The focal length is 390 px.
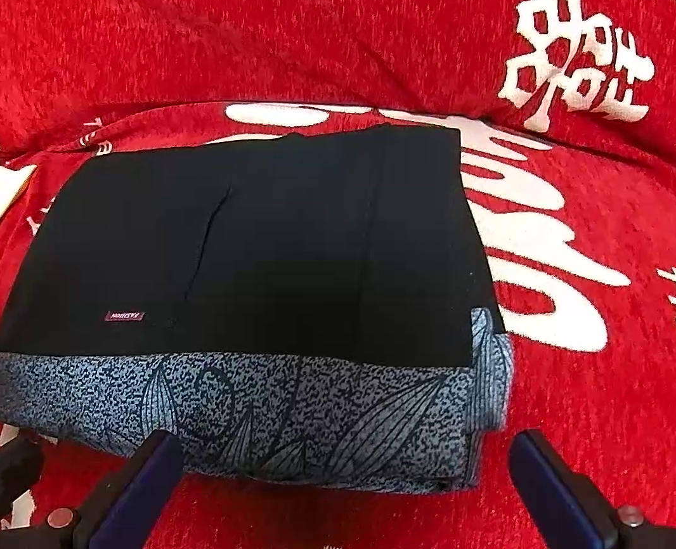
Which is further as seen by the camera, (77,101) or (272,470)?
(77,101)

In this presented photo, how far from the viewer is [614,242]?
0.881 ft

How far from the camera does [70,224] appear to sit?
0.199m

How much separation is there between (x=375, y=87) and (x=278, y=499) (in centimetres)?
35.1

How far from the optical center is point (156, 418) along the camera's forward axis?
137 mm

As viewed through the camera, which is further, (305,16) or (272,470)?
(305,16)

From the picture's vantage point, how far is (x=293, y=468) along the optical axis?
0.130 metres

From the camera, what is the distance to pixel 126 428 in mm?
138

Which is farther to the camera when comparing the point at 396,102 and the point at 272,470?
the point at 396,102

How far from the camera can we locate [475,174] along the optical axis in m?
0.310

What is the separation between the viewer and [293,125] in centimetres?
35.3

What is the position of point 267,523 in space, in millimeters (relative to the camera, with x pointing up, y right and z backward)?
(-109, -32, -144)

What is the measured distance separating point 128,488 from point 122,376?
3.16 inches

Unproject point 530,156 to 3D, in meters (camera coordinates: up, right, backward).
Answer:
(0.119, 0.185, -0.335)

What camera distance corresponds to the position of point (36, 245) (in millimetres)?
196

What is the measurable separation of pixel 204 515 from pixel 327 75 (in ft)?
1.165

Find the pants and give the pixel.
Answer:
(240, 245)

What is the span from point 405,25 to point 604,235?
24.8 cm
